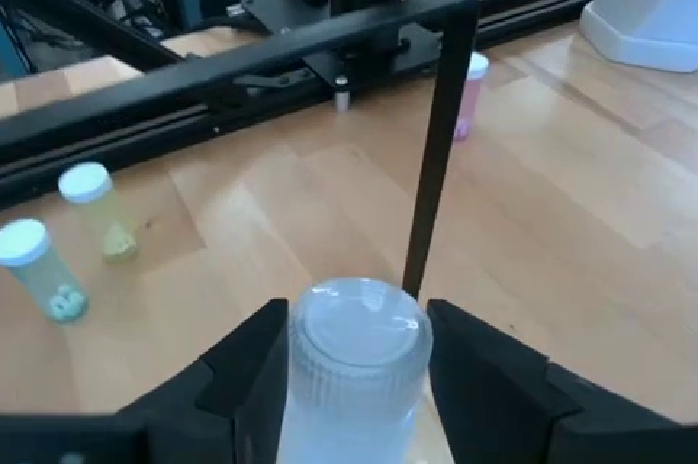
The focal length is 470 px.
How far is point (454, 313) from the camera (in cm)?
9.9
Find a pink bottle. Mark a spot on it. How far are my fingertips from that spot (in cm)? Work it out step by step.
Where the fingertips would meet: pixel (356, 329), depth ≈ 10.9 cm
Pink bottle: pixel (481, 73), depth ≈ 32.9 cm
Ahead = object depth - fingertip depth = 32.9 - 10.9 = 22.0 cm
Right of the fingertips ≈ 10.9 cm
Down from the fingertips ≈ -14.2 cm
Total distance = √(ahead² + right² + down²) = √(22.0² + 10.9² + (-14.2)²) = 28.4 cm
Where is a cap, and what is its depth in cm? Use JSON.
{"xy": [19, 241], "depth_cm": 23.6}
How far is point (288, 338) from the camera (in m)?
0.103
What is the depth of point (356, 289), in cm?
11.6
